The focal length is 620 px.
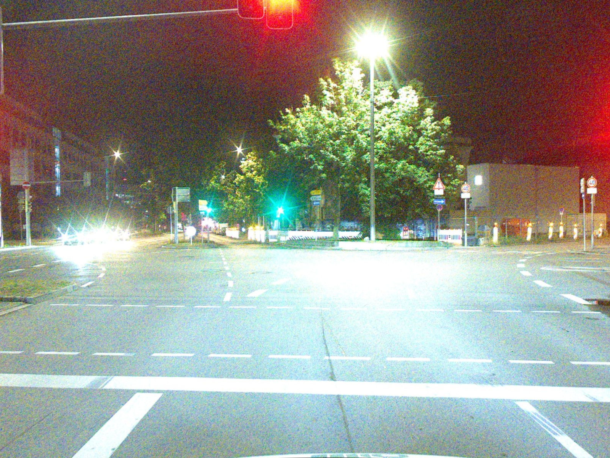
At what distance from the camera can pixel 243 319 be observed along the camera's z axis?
10.1m

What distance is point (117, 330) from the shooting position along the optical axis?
9.18 metres

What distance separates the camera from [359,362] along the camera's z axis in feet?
22.5

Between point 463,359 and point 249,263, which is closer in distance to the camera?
point 463,359

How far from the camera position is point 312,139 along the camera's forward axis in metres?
41.8

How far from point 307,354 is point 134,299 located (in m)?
6.53

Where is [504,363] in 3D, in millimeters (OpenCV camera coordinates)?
(2218, 1428, 6774)

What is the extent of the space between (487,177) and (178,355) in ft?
234

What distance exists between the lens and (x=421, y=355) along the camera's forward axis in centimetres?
740

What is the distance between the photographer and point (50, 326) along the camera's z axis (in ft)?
31.2

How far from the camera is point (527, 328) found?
912cm

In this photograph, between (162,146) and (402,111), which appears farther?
(162,146)

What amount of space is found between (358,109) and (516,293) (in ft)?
103

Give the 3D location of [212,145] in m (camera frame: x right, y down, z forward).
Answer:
(-9.14, -7.81, 61.13)

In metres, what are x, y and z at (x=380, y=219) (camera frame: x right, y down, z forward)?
(5.82, -0.73, 47.03)

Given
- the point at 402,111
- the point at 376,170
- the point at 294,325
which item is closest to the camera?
the point at 294,325

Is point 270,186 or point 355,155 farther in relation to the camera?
point 270,186

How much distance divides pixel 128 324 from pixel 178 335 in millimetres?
1474

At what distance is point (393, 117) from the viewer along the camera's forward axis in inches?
1735

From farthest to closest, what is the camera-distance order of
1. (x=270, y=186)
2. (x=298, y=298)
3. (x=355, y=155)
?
1. (x=270, y=186)
2. (x=355, y=155)
3. (x=298, y=298)

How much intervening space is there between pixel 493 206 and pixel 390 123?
111ft

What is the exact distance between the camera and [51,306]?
1200 cm

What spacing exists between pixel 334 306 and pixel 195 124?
5210 centimetres
